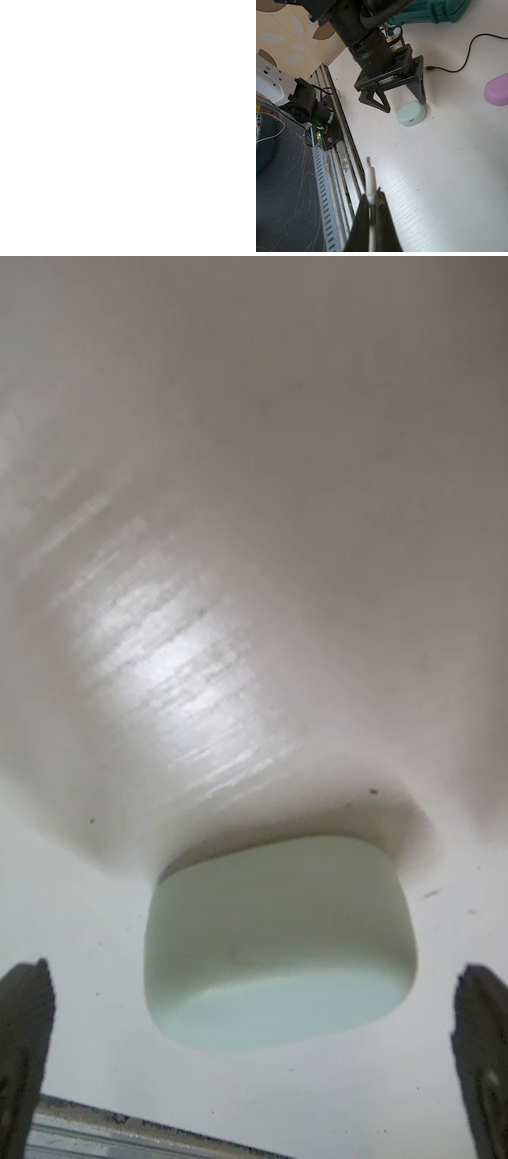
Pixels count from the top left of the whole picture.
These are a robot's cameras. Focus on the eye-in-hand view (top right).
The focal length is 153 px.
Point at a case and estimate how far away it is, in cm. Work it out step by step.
Pixel: (410, 114)
Edges: (397, 120), (424, 107)
Span in pixels = √((424 − 397)² + (120 − 107)²) = 30 px
True span ≈ 5.8 cm
Distance = focal length × true span / span in pixels = 153 × 5.8 / 30 = 29.6 cm
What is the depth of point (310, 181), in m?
0.421
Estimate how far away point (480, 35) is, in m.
0.315
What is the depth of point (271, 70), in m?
0.330
